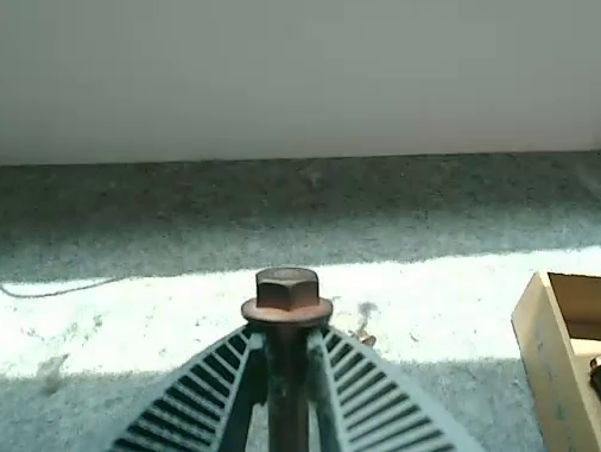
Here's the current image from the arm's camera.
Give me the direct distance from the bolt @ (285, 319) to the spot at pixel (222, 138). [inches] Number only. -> 15.2
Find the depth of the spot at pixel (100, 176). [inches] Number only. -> 18.2
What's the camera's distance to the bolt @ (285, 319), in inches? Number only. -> 4.6
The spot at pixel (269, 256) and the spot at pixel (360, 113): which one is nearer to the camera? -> spot at pixel (269, 256)
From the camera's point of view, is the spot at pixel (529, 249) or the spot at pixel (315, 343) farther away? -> spot at pixel (529, 249)
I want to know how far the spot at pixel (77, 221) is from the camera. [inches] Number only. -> 16.5
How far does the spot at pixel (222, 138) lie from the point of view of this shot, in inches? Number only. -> 19.1
